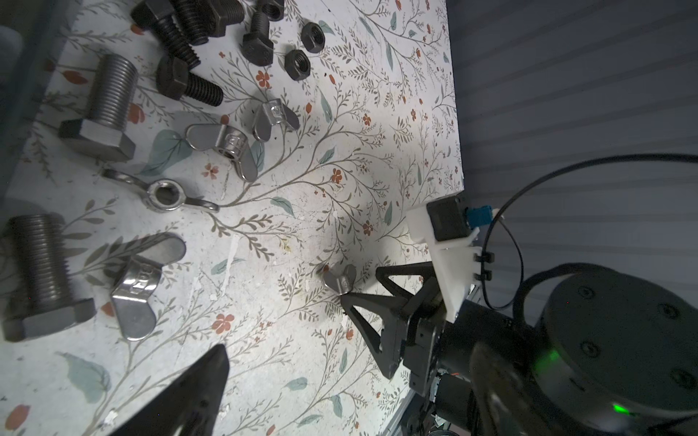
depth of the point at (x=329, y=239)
About 256 mm.
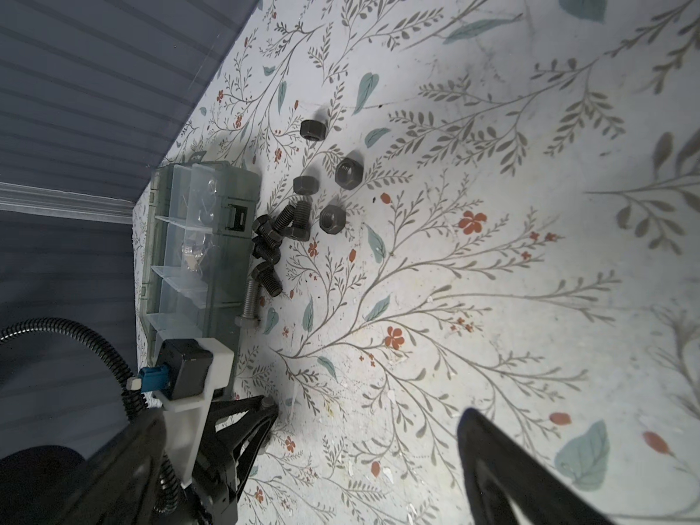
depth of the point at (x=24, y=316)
About 559 mm.
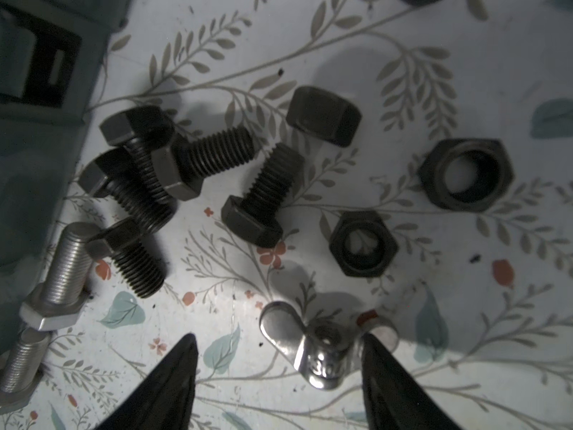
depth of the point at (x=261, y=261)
About 107 mm.
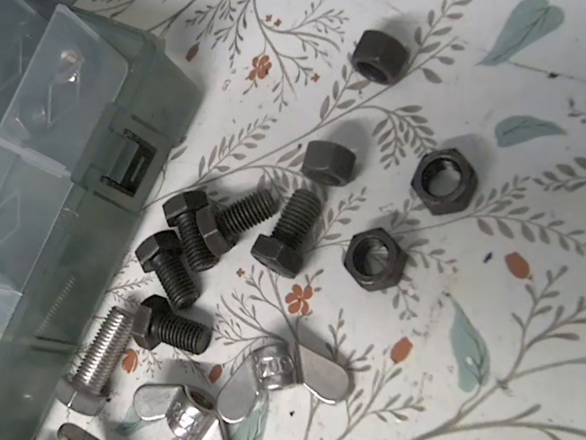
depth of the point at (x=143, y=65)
About 245 mm.
